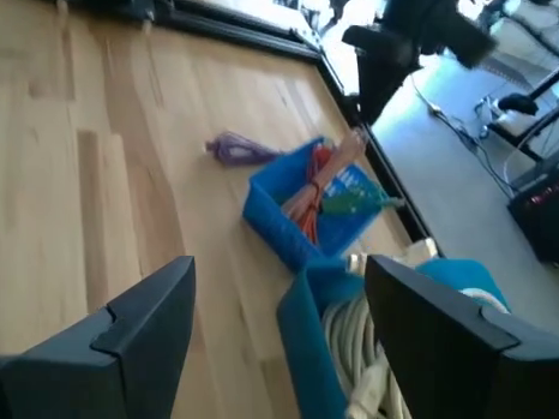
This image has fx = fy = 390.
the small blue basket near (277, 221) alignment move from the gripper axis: 2 centimetres to the right and 9 centimetres down
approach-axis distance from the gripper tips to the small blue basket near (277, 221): 25 centimetres
